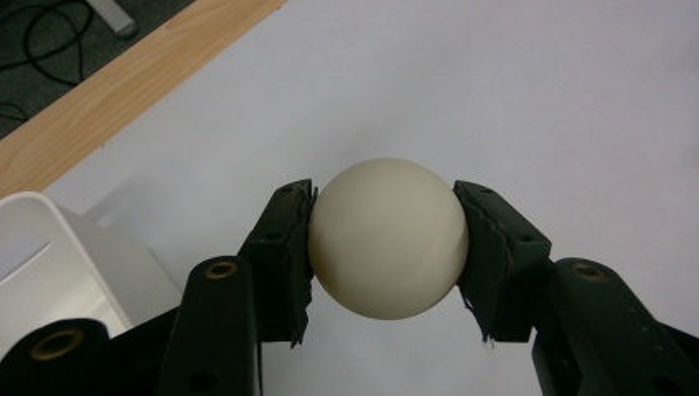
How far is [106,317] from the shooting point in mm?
246

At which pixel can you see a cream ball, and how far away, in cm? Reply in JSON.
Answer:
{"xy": [388, 240], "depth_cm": 8.3}

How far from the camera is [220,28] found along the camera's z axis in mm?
362

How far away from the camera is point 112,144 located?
297mm

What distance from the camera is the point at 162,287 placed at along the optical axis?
21.8 centimetres

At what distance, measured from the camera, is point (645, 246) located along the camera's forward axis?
24.1 cm

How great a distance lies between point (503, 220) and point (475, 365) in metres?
0.18

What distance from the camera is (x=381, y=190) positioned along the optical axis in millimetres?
88

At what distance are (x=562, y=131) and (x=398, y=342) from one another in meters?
0.20

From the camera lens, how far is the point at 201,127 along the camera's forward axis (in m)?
0.30

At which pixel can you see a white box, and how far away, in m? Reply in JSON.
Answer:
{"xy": [58, 266], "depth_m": 0.223}

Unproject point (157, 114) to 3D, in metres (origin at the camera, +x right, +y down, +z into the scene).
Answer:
(-0.164, -0.071, 0.305)

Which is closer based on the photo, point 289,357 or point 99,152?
point 289,357

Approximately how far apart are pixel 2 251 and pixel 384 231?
0.25m

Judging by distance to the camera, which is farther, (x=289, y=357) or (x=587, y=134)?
(x=587, y=134)

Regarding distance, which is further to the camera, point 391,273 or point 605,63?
point 605,63

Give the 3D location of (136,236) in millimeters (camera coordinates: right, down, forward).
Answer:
(-160, 29, 266)

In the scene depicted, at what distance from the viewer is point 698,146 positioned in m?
0.26
